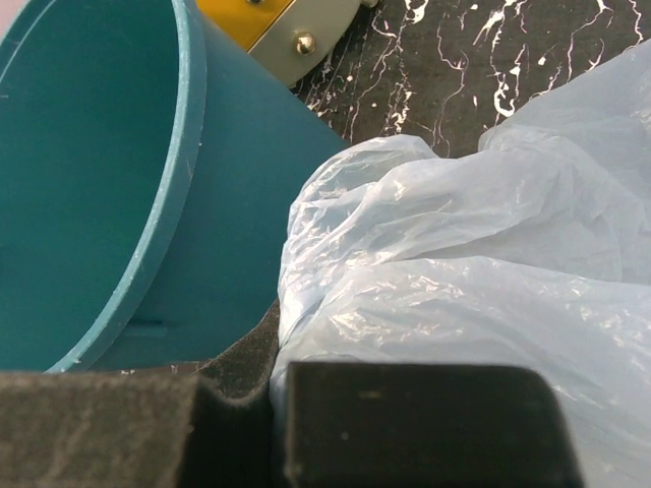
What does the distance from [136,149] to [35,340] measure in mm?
161

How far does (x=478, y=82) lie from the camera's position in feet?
1.301

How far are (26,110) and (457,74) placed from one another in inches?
13.94

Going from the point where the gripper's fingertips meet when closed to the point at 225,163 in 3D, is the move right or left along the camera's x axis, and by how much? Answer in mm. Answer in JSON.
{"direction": "left", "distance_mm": 34}

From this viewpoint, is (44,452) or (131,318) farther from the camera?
(131,318)

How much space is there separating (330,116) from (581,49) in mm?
236

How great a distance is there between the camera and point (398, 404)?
32 mm

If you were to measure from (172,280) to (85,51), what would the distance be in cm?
21.7

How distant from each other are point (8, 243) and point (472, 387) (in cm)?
36.0

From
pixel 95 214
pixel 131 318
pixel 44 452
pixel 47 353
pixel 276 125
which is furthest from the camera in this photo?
pixel 95 214

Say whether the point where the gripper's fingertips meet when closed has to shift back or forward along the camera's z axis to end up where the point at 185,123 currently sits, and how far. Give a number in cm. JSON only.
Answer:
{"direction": "forward", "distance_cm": 2.0}

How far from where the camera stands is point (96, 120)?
1.088 ft

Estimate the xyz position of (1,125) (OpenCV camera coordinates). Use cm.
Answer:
(-22.6, -8.3, 30.3)

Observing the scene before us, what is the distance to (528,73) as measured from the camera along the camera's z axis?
14.75 inches

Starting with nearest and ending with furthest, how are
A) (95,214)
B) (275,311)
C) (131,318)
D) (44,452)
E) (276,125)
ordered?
(44,452) < (275,311) < (131,318) < (276,125) < (95,214)

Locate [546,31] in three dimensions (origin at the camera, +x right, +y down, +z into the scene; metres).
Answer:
(0.187, -0.180, 0.373)

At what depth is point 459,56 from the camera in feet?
1.351

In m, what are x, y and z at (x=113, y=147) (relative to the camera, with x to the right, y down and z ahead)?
(-0.168, -0.076, 0.346)

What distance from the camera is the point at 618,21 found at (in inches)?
13.56

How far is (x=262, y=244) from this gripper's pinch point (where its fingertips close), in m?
0.073

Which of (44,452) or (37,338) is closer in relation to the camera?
(44,452)

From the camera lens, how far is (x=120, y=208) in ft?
1.187

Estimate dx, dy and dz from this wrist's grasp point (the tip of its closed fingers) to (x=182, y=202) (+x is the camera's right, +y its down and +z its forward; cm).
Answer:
(-4.5, -3.5, 2.0)

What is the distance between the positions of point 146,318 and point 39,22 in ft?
0.751

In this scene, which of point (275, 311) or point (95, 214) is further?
point (95, 214)

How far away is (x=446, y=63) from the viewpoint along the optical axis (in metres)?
0.417

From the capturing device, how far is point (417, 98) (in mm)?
427
